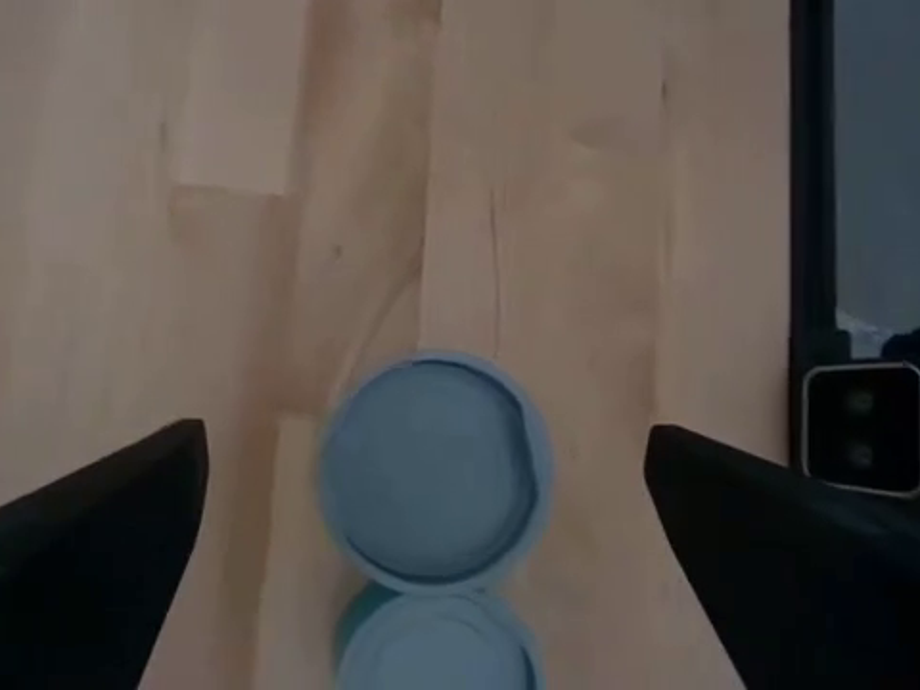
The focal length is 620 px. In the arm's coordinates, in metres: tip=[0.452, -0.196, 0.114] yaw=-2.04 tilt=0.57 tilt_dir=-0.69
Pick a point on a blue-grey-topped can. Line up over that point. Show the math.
Blue-grey-topped can: at (434, 470)
Going straight down, the gripper lands at: (391, 467)
Error right in the image: about 0.012 m
Error up in the image: about -0.002 m
Image right, in the arm's axes = (cos(yaw), sin(yaw)) = (cos(-2.04), sin(-2.04)) = (-0.452, -0.892)
Image up, in the arm's axes = (-sin(yaw), cos(yaw)) = (0.892, -0.452)
Move = error right * image right + error up * image up = 0.012 * (-0.452, -0.892) + (-0.002) * (0.892, -0.452) = (-0.007, -0.010) m
Target = tip + move = (0.452, -0.196) + (-0.007, -0.010) = (0.445, -0.206) m
Distance to move = sqrt((-0.007)^2 + (-0.010)^2) = 0.012 m
Lined up to begin with (within 0.02 m)? 0.012 < 0.02, so yes
